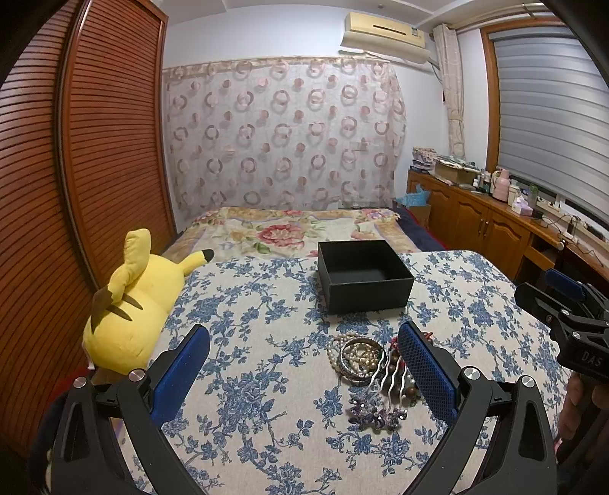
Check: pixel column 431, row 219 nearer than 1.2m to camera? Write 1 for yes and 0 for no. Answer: 0
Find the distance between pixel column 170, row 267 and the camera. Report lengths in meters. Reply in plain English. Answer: I'd estimate 0.62m.
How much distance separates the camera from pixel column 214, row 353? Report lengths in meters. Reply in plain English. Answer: It's about 0.27m away.
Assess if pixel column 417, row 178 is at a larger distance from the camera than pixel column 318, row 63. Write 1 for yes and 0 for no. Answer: 1
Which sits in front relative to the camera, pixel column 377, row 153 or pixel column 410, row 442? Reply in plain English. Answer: Going with pixel column 410, row 442.
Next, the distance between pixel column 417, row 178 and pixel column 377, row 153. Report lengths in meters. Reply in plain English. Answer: My estimate is 0.47m.
